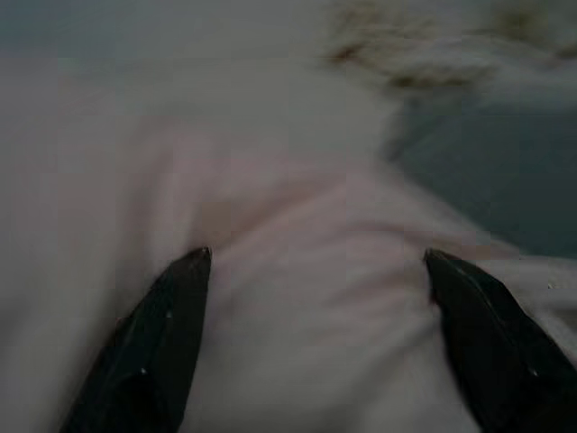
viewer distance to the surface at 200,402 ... 8.8 cm
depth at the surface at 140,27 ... 85.5 cm
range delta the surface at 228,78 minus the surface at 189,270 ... 72.7 cm
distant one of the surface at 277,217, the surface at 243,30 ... the surface at 243,30
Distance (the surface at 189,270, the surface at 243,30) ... 92.6 cm
